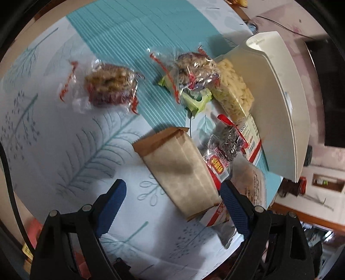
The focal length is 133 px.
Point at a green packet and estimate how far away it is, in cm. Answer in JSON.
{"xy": [194, 101], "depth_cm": 14.8}
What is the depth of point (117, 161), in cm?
13.9
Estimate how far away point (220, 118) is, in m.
0.166
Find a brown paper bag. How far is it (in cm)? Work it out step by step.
Pixel: (178, 170)
Endpoints: (158, 183), (202, 158)
Apparent size = sqrt((202 - 158)**2 + (183 - 158)**2) = 51 px
Actual size ~ 6.0 cm
Depth = focal length * actual size / apparent size = 133 * 6.0 / 51 = 15.6 cm
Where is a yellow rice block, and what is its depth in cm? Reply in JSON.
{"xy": [233, 90], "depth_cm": 14.9}
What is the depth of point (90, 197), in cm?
12.7
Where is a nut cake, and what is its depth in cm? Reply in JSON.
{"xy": [112, 85], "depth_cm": 10.5}
